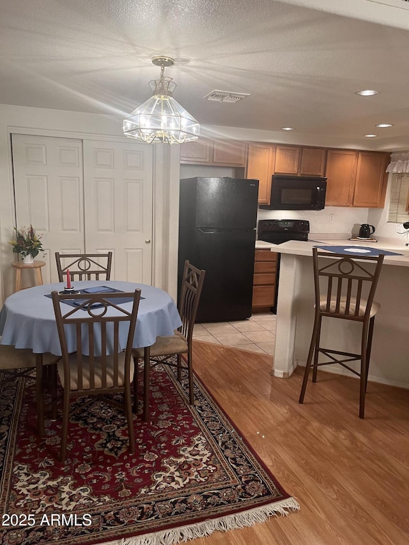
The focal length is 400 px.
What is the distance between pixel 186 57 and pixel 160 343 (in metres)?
1.78

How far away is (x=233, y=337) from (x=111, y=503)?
2511mm

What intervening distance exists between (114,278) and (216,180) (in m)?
1.57

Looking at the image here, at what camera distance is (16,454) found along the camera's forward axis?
2223 millimetres

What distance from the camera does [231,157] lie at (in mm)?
4793

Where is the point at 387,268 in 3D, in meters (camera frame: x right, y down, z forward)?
(1.41, -0.03, 3.10)

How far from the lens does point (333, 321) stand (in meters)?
3.35

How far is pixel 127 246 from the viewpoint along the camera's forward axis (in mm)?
4504

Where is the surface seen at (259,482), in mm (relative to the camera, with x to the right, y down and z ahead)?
(286, 1083, 2074)

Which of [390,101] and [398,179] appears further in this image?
[398,179]

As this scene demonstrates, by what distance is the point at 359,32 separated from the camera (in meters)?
1.88

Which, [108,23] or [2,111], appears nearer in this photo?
[108,23]

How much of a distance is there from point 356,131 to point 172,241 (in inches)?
98.7

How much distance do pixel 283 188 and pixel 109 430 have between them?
12.0 ft

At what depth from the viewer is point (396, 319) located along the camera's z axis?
10.2ft

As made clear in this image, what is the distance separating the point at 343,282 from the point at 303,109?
5.18ft

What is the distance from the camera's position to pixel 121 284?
3.07m

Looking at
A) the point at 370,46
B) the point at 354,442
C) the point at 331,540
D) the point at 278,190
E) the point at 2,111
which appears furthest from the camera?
the point at 278,190

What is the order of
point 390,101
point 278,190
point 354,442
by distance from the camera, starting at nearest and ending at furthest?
point 354,442 < point 390,101 < point 278,190

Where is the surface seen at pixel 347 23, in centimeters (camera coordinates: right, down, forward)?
(64, -111, 179)

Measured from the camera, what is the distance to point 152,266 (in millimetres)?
4629

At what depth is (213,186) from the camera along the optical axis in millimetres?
4320

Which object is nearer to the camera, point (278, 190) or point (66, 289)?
point (66, 289)
